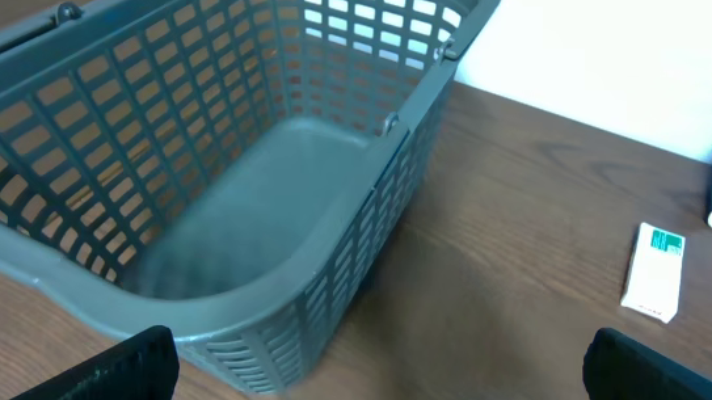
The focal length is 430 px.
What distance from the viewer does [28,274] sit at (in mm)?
190

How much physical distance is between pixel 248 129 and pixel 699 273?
603 millimetres

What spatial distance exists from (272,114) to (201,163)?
13.8 cm

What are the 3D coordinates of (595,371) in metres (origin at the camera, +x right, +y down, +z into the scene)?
(0.053, 0.038, 0.090)

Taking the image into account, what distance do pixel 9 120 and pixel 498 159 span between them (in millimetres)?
563

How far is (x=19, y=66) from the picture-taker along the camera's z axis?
318 millimetres

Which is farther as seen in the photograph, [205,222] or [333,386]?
[205,222]

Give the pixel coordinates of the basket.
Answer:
(348, 266)

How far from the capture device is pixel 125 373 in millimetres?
82

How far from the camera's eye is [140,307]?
18.2 centimetres

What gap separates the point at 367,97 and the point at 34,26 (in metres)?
0.35

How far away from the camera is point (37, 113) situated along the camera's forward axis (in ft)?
1.10

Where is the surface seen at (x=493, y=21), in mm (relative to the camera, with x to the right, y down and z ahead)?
(218, -282, 659)

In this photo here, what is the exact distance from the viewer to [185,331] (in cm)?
17.5

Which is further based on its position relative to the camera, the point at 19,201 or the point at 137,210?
the point at 137,210

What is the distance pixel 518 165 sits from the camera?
625mm

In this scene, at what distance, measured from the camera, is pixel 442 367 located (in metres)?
0.44
